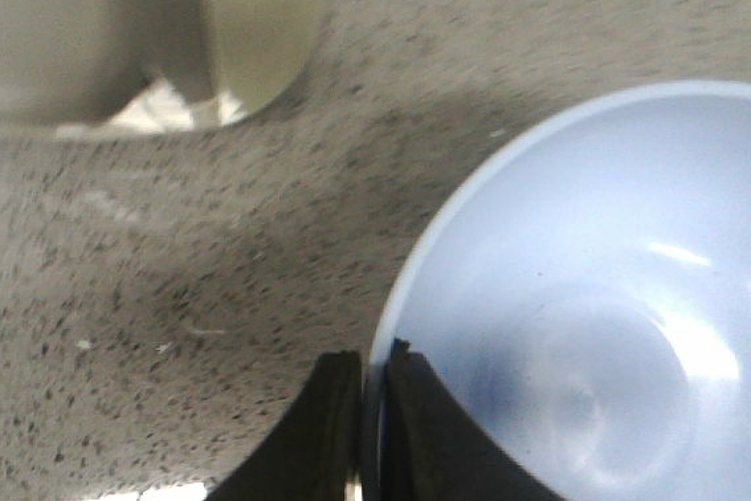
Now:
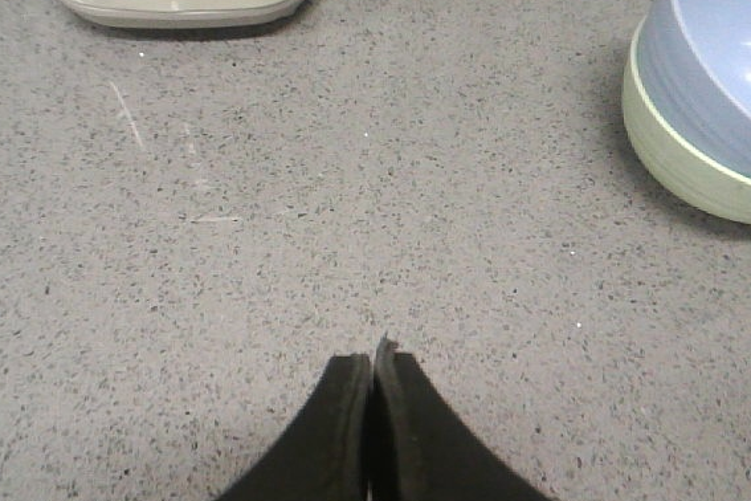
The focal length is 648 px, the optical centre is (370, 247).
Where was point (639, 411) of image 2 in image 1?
out of view
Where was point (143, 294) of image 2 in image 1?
out of view
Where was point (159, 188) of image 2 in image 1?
[61, 455]
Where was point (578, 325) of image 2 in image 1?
out of view
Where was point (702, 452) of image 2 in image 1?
out of view
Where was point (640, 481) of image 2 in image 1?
out of view
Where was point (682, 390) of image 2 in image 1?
out of view
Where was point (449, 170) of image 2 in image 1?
hidden
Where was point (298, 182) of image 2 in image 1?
hidden
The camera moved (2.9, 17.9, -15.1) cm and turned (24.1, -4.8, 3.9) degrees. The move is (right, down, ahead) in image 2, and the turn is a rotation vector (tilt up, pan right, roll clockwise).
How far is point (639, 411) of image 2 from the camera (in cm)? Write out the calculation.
Match in image 1: out of view, so can't triangulate
Estimated depth ≈ 27.4 cm
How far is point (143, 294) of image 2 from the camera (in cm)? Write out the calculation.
Match in image 1: out of view, so can't triangulate
Estimated depth ≈ 28.8 cm
